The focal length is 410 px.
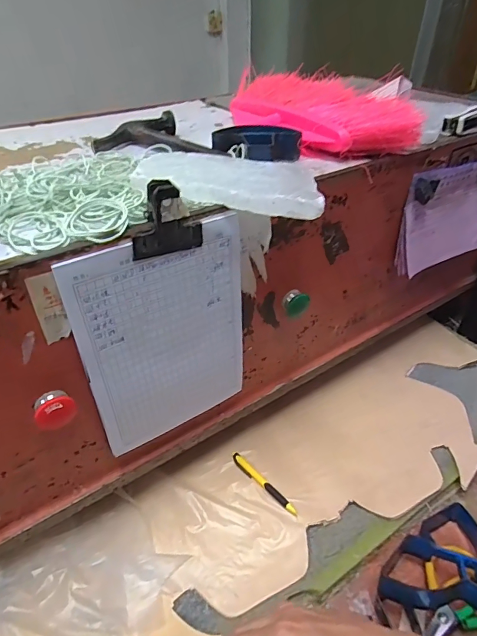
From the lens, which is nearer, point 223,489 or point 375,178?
point 375,178

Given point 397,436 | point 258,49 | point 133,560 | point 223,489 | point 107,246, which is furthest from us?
point 258,49

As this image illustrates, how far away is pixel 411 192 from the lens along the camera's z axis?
1.946 ft

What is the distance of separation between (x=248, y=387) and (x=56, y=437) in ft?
0.894

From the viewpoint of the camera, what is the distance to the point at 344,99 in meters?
0.569

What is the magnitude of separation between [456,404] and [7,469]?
71.3 cm

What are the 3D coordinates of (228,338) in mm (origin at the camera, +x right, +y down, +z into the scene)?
(-13, 26, 510)

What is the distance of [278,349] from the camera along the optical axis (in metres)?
0.609

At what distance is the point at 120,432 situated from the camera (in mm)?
484

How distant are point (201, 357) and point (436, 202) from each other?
1.487 feet

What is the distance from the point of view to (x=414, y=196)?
1.970ft

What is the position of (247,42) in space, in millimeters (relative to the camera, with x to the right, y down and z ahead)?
(52, -1680, 2467)

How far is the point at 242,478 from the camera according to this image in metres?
0.622

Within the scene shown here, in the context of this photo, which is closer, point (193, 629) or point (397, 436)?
point (193, 629)

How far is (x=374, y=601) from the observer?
52.6 centimetres

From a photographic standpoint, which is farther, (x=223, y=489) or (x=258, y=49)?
(x=258, y=49)

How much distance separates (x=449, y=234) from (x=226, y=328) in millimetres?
451

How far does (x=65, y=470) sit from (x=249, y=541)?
0.266m

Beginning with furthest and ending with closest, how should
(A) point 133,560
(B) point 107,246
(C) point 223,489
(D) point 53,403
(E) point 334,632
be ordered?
(C) point 223,489
(A) point 133,560
(D) point 53,403
(B) point 107,246
(E) point 334,632

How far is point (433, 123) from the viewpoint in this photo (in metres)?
0.592

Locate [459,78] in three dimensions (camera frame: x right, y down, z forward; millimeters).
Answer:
(888, -964, 1631)

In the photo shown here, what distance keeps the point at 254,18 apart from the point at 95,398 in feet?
8.875

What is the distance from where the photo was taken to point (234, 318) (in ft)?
1.642
